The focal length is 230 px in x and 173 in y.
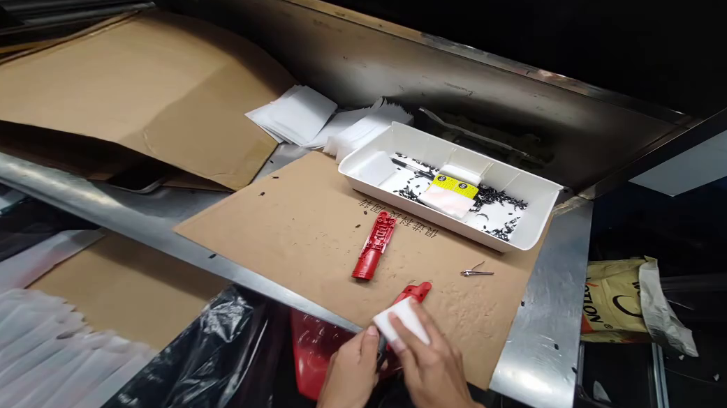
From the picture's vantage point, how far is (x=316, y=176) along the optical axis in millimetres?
508

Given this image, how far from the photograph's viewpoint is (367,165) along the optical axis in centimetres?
45.1

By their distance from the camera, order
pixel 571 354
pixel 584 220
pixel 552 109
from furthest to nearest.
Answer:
pixel 584 220 → pixel 552 109 → pixel 571 354

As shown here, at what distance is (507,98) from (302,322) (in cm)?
79.2

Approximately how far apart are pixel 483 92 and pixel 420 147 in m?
0.176

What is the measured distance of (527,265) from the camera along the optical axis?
0.349 meters

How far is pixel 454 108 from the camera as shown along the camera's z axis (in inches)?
18.75

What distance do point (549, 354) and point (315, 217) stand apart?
479 mm

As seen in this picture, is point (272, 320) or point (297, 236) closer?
point (297, 236)

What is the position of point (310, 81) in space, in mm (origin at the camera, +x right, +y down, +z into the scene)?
(-117, -401, 658)

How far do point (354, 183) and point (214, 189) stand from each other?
25.0 cm

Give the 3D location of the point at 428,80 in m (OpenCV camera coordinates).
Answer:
(0.134, -0.329, 0.468)

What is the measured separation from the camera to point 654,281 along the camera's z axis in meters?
0.398

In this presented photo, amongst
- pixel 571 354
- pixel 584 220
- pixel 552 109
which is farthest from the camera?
pixel 584 220

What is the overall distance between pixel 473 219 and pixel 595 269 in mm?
629

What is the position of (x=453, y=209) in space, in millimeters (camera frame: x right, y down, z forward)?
(167, 13, 400)

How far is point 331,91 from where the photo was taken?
666mm

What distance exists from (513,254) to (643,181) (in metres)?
0.354

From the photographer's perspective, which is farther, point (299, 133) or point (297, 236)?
point (299, 133)

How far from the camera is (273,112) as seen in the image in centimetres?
56.4

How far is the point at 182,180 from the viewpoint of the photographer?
0.519 m

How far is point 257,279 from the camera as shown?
1.268 ft

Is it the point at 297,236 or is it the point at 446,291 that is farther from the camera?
the point at 297,236
